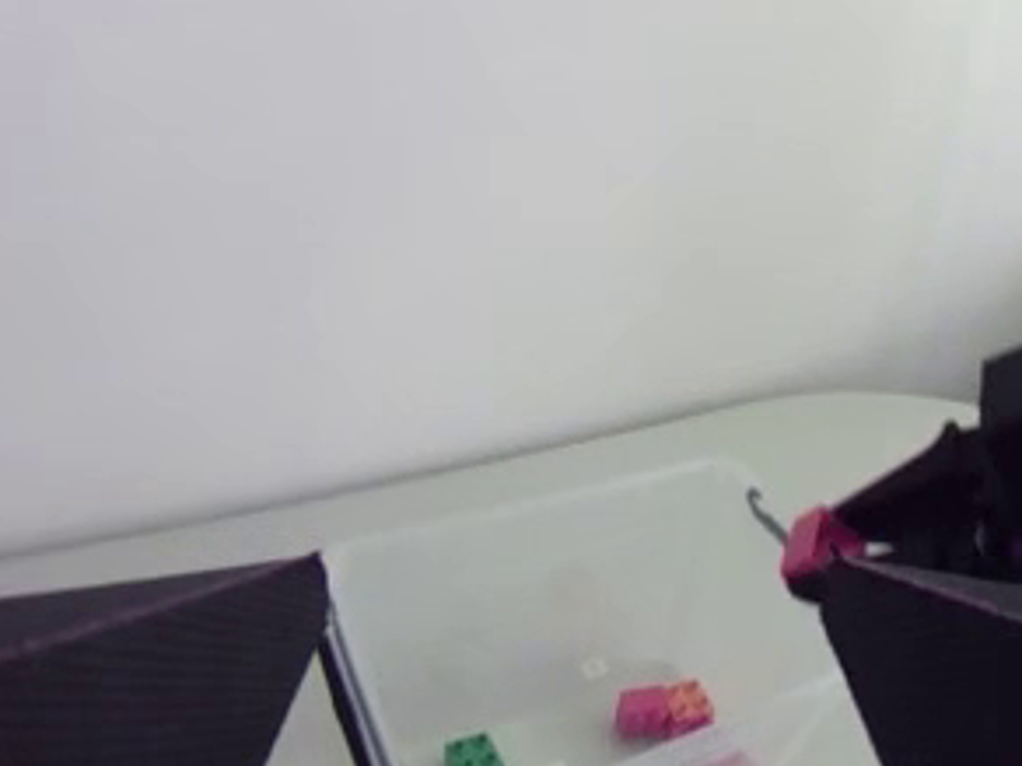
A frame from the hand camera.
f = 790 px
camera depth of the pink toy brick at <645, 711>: 50.3 cm
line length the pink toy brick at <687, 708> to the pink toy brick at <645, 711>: 3.2 cm
